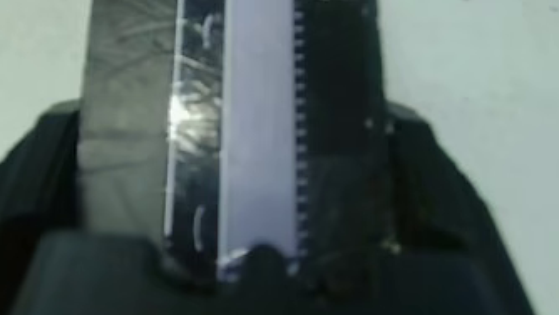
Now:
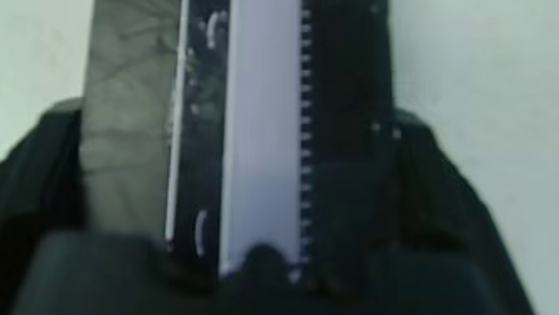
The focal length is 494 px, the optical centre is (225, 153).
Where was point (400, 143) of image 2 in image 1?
on the gripper
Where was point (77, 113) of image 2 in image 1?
on the gripper
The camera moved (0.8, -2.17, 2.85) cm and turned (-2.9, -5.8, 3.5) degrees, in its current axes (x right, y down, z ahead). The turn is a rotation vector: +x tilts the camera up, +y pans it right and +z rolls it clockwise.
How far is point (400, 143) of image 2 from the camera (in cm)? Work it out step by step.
Same point in image 1: it moves with the camera, so can't triangulate
Depth ≈ 9.5 cm
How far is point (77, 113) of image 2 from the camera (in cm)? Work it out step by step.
Same point in image 1: it moves with the camera, so can't triangulate
Depth ≈ 9.2 cm
